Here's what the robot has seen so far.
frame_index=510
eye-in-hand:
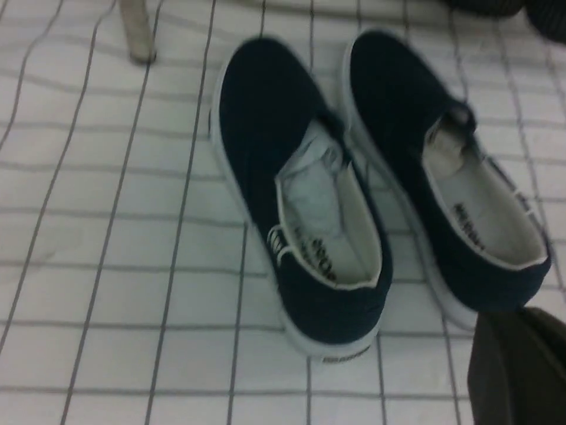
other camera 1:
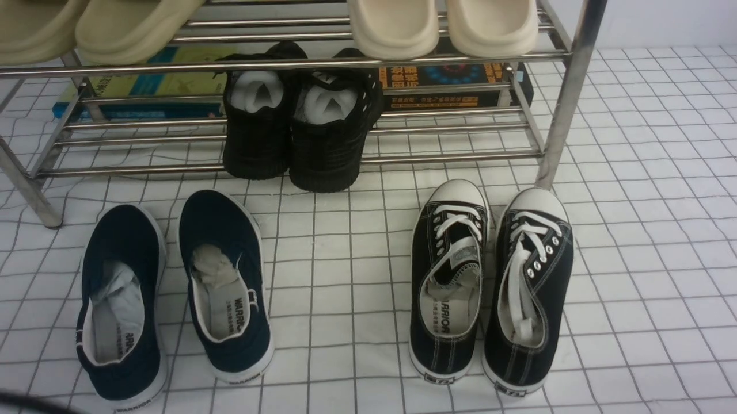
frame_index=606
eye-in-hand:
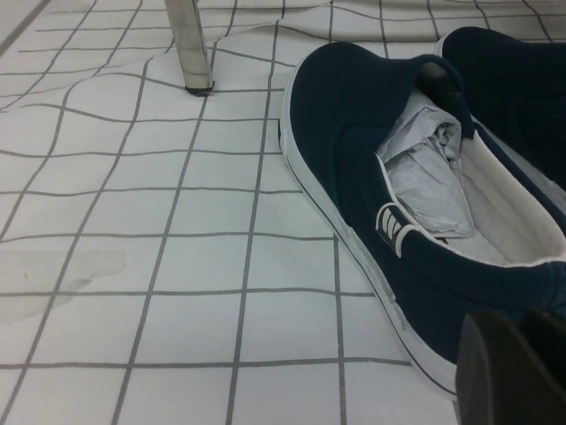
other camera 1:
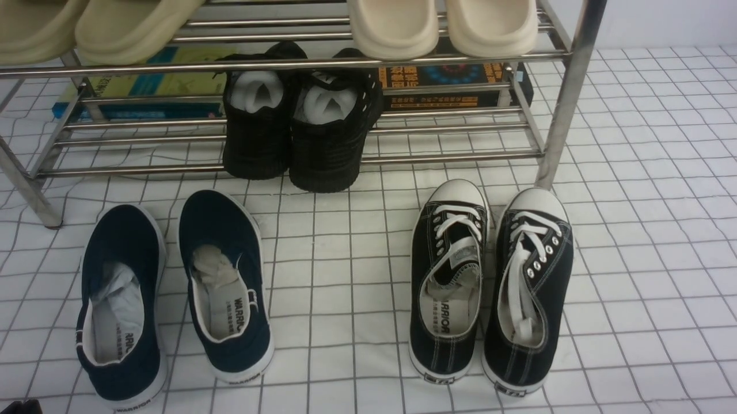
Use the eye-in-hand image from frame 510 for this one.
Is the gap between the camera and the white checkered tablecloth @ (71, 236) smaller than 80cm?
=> yes
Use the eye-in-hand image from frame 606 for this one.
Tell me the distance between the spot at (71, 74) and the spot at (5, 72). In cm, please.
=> 6cm
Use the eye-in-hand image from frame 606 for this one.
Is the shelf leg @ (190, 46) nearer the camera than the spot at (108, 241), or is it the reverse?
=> the spot at (108, 241)
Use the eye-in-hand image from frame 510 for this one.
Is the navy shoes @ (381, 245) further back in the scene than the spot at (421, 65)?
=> no
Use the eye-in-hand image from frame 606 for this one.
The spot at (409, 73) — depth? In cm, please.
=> 26cm
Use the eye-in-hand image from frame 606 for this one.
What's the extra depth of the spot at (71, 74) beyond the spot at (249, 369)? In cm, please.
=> 20cm
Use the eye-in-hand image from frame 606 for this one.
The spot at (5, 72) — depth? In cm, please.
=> 45cm
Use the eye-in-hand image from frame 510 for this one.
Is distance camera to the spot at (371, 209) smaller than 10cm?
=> no
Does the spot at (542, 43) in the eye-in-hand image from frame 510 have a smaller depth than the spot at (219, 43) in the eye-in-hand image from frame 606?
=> no
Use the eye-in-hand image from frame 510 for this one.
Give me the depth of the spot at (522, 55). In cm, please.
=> 52cm
